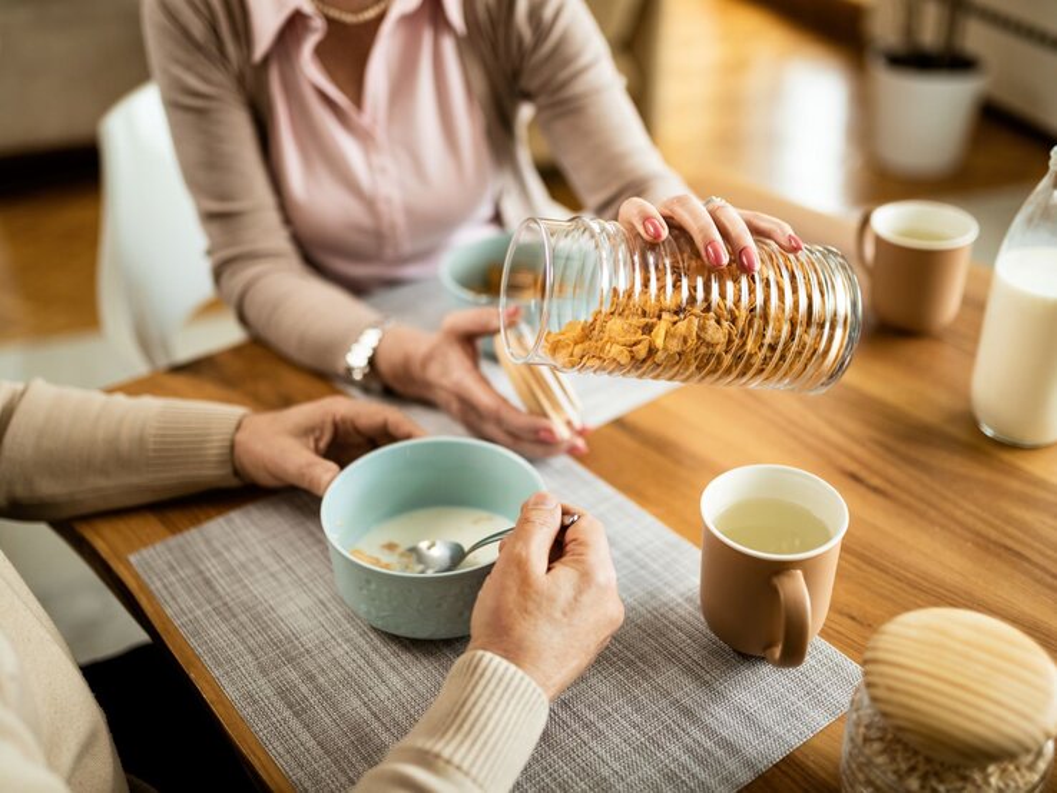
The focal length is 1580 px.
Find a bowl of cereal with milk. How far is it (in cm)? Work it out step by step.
Location: (413, 516)
Edge pixels: (353, 610), (493, 444)
Size in the image = sqrt((493 - 353)^2 + (610 - 444)^2) = 217 px
Actual size: about 13.8 cm
Distance = focal length * actual size / size in the image = 1580 * 13.8 / 217 = 100.5 cm
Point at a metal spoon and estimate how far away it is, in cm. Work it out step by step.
Location: (457, 553)
Edge pixels: (416, 560), (579, 518)
Size in the image = sqrt((579 - 416)^2 + (560 - 518)^2) = 168 px
Actual size: about 10.3 cm
Distance = focal length * actual size / size in the image = 1580 * 10.3 / 168 = 96.9 cm
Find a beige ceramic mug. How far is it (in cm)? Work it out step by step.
Location: (769, 579)
Edge pixels: (764, 656), (774, 465)
Size in the image = sqrt((774 - 764)^2 + (656 - 465)^2) = 191 px
Actual size: about 10.6 cm
Distance = focal length * actual size / size in the image = 1580 * 10.6 / 191 = 87.7 cm
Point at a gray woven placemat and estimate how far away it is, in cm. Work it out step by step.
Location: (390, 683)
Edge pixels: (166, 609), (842, 706)
Size in the image = sqrt((842 - 166)^2 + (706 - 609)^2) = 683 px
Actual size: about 39.1 cm
Distance = focal length * actual size / size in the image = 1580 * 39.1 / 683 = 90.5 cm
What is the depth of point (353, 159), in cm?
129.9
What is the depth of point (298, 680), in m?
0.905
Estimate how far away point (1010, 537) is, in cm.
97.8
